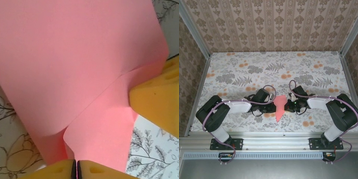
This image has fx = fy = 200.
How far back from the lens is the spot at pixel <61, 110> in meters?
0.101

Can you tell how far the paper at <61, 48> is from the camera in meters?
0.097

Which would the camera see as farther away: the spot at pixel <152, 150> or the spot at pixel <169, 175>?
spot at pixel <169, 175>

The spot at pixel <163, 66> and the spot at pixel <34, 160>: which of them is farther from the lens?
spot at pixel <163, 66>

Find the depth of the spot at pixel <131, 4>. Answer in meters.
0.127

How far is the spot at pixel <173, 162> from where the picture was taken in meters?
0.198

